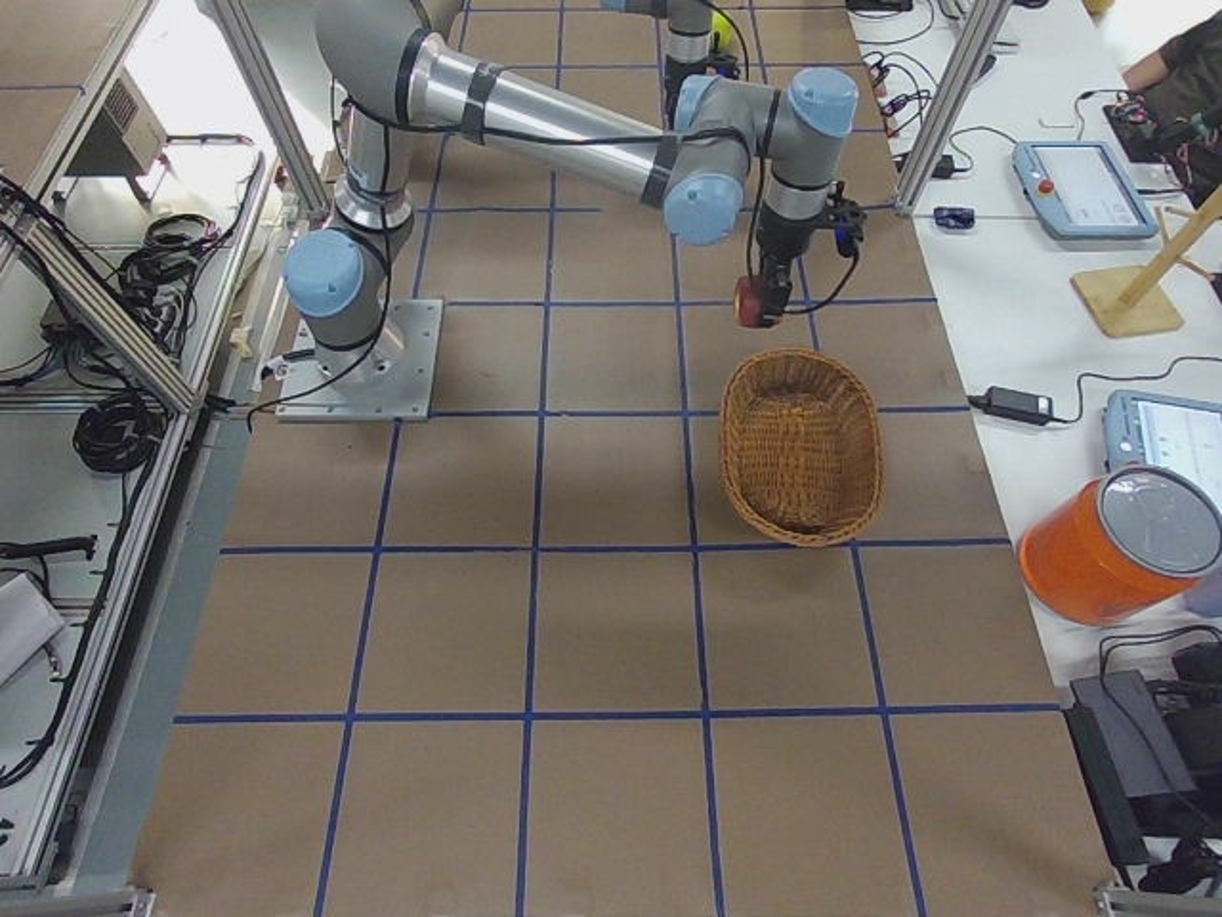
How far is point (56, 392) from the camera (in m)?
1.99
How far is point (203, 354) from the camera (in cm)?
207.2
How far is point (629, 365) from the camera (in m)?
1.23
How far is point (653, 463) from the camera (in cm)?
113.7
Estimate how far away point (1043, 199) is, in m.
1.49
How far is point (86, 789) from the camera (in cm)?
162.9
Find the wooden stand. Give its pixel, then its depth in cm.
(1123, 300), 137.6 cm
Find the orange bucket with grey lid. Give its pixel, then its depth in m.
(1123, 543), 0.920 m
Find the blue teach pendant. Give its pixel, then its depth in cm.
(1079, 190), 151.4 cm
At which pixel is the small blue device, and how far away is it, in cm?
(944, 216), 149.4 cm
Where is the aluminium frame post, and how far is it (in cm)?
(978, 41), 110.1 cm
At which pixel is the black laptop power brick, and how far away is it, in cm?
(1028, 407), 124.8 cm
